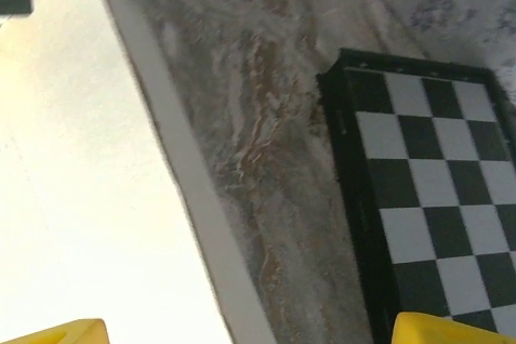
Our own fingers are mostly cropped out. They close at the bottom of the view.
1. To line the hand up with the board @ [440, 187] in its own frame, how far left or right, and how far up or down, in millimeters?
154 mm to the right / 78 mm down
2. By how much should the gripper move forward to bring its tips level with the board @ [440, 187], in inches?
9.0 in
